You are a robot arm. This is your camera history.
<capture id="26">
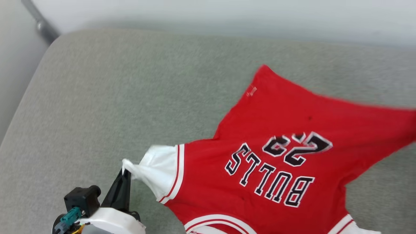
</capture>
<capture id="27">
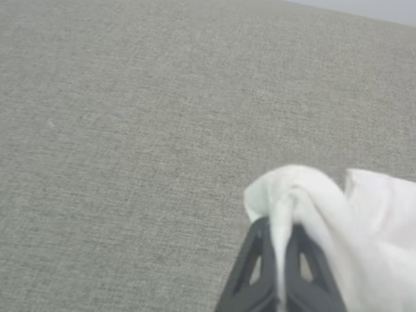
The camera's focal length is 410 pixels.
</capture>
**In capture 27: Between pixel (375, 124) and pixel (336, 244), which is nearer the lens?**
pixel (336, 244)

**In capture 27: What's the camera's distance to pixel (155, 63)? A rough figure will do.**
306 millimetres

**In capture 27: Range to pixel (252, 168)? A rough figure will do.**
228 millimetres

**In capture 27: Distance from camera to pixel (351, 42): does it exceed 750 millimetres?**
no

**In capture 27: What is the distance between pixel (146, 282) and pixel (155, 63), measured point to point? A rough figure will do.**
171 millimetres

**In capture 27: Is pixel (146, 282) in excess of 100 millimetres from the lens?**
yes

